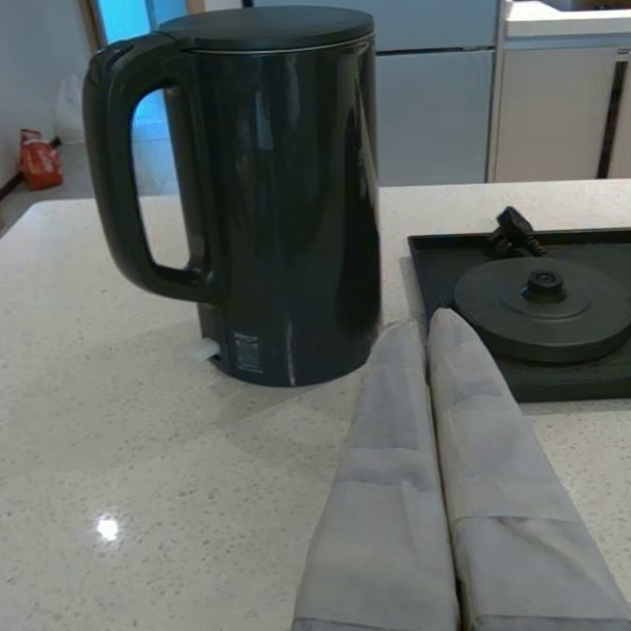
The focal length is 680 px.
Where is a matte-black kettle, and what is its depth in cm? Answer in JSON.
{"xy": [261, 72], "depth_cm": 36.2}
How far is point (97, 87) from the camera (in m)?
0.346
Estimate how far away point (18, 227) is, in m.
0.721
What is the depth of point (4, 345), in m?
0.534
